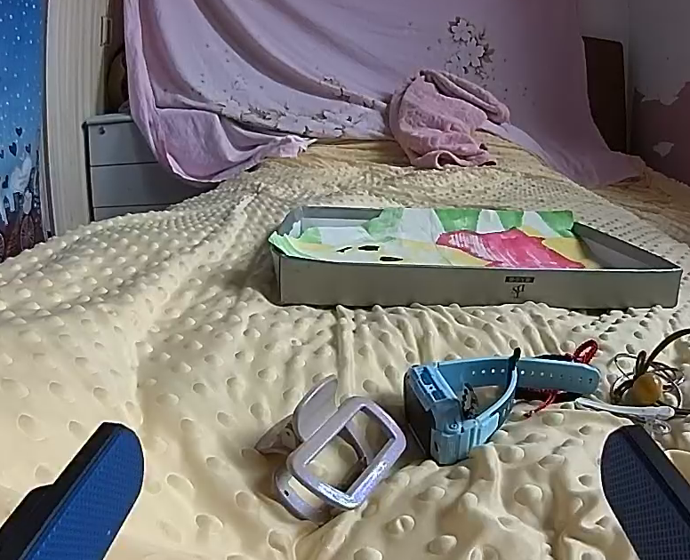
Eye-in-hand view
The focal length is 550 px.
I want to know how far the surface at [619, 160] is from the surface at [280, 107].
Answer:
1.11 m.
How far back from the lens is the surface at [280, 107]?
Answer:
1.57 m.
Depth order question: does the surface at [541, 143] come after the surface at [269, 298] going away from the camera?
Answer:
Yes.
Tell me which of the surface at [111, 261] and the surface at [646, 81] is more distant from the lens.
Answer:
The surface at [646, 81].
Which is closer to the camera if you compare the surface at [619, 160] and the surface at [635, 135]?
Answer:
The surface at [619, 160].
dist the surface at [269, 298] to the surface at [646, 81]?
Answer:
1.97 m.
